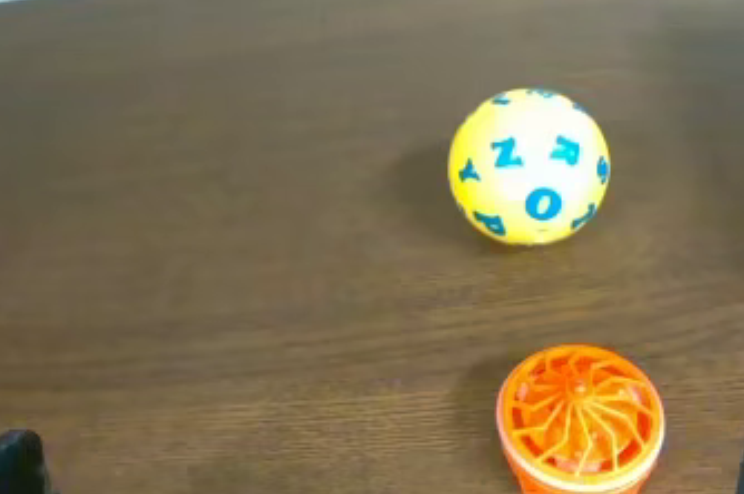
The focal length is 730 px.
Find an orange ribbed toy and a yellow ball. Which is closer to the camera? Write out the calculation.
Orange ribbed toy: at (575, 408), depth ≈ 22.5 cm
Yellow ball: at (526, 145), depth ≈ 27.4 cm
Depths: 22.5 < 27.4
Answer: orange ribbed toy
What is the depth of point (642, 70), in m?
0.400
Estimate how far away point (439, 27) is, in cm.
47.1
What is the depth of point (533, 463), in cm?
21.9
